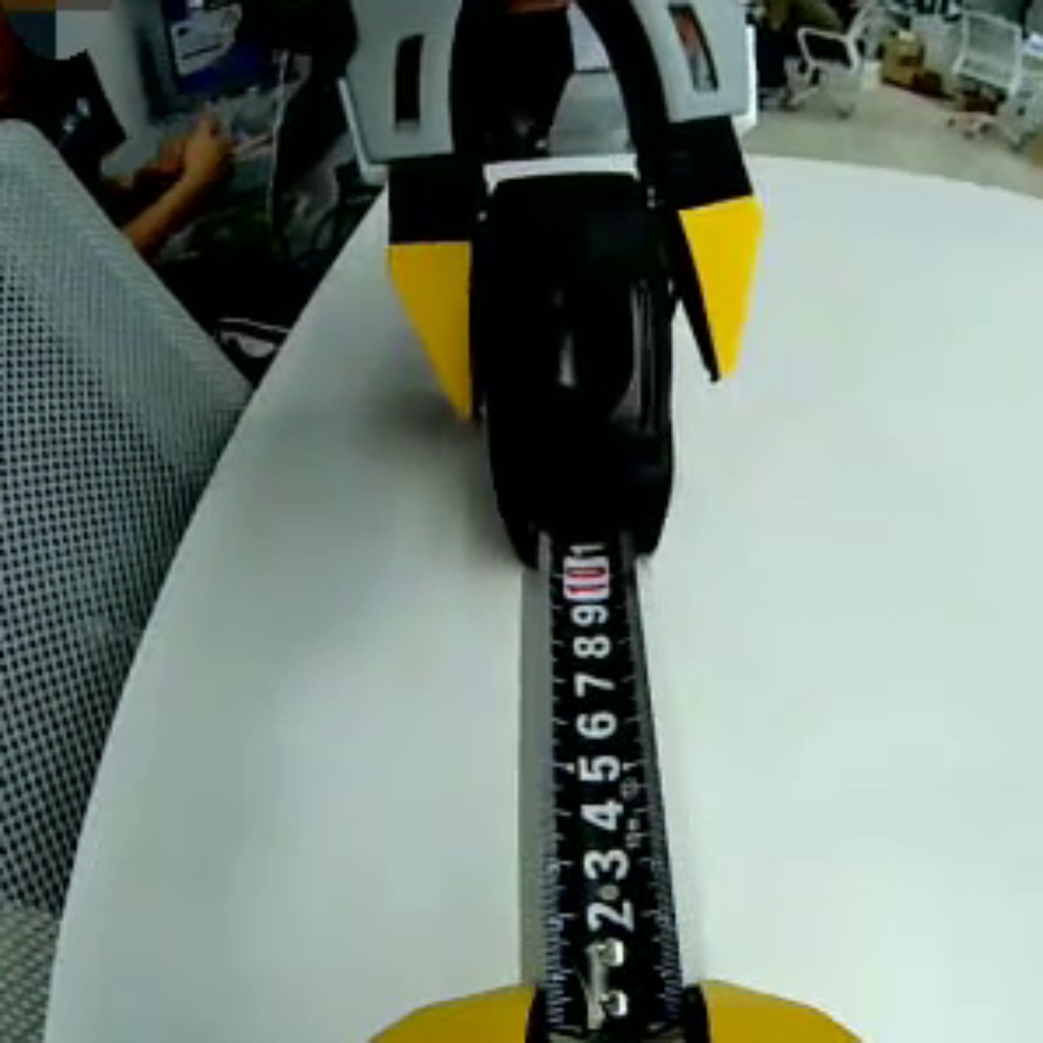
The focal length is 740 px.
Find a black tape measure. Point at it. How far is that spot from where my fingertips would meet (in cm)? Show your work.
Where the fingertips would meet: at (637, 956), depth ≈ 12.5 cm
Black tape measure: at (614, 985), depth ≈ 11.5 cm
Ahead = object depth - fingertip depth = 11.5 - 12.5 = -1.0 cm
Right of the fingertips ≈ -0.4 cm
Down from the fingertips ≈ 0.0 cm
Straight-line distance = √(ahead² + right² + down²) = √((-1.0)² + (-0.4)² + 0.0²) = 1.1 cm
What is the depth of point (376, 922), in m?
0.137
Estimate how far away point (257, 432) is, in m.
0.241
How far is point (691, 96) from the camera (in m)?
0.144
